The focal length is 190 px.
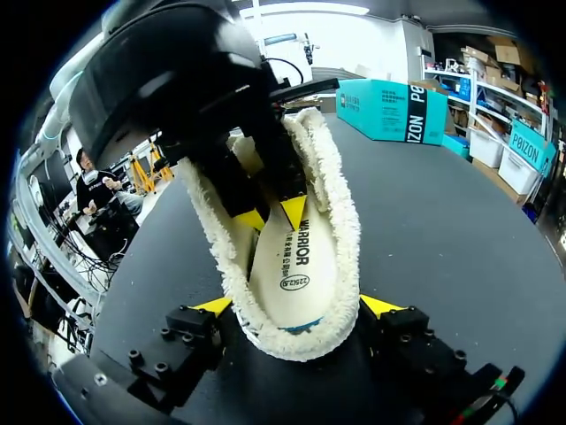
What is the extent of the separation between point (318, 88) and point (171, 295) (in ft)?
0.620

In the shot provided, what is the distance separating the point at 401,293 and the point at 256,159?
0.142m

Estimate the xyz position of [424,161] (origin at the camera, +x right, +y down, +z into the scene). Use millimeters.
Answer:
(247, -122, 278)

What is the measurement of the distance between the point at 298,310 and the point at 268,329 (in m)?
0.019

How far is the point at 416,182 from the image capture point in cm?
22.2

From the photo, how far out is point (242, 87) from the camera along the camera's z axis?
7.1cm

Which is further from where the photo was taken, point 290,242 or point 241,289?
point 290,242

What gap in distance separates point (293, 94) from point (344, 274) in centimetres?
9.4

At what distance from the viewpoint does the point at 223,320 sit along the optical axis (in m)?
0.078

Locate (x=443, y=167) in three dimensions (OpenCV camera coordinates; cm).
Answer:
(28.5, -11.1, 26.0)

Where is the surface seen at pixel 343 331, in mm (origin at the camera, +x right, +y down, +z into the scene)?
(22, 47, 71)

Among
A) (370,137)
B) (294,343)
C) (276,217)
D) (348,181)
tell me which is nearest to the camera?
(294,343)

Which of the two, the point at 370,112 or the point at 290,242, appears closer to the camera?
the point at 290,242

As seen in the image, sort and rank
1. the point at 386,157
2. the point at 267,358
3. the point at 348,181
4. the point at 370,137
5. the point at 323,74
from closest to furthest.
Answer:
the point at 267,358 < the point at 348,181 < the point at 386,157 < the point at 370,137 < the point at 323,74

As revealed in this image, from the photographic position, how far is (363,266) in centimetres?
13.7

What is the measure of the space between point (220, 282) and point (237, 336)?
5.4 centimetres

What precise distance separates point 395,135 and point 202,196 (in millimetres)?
422

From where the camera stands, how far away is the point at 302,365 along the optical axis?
0.088 metres

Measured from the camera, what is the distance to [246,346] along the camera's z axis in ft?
0.317

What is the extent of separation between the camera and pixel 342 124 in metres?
0.505

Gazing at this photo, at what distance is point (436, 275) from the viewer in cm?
11.7

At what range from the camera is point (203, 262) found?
0.156m

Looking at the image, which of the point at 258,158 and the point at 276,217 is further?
the point at 276,217
